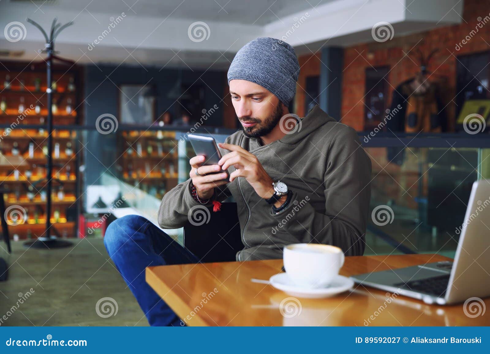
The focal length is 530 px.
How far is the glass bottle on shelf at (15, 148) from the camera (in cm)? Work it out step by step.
Endpoints: (15, 141), (15, 155)
Physical size ≈ 13.5 cm
Apparent size = 155 − 141 = 14 px
Depth = focal length × physical size ÷ apparent size = 530 × 13.5 ÷ 14 = 511.1 cm
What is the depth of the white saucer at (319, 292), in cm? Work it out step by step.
Endpoints: (269, 283), (353, 286)
Physical size ≈ 13.6 cm
Apparent size = √((353 − 269)² + (286 − 283)²) = 84 px
Depth = focal length × physical size ÷ apparent size = 530 × 13.6 ÷ 84 = 85.8 cm
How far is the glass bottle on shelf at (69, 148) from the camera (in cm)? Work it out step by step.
Endpoints: (69, 142), (68, 156)
Physical size ≈ 13.2 cm
Apparent size = √((69 − 68)² + (156 − 142)²) = 14 px
Depth = focal length × physical size ÷ apparent size = 530 × 13.2 ÷ 14 = 499.7 cm
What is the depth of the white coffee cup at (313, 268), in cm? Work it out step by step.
Endpoints: (283, 263), (343, 263)
Physical size ≈ 9.7 cm
Apparent size = 343 − 283 = 60 px
Depth = focal length × physical size ÷ apparent size = 530 × 9.7 ÷ 60 = 85.7 cm
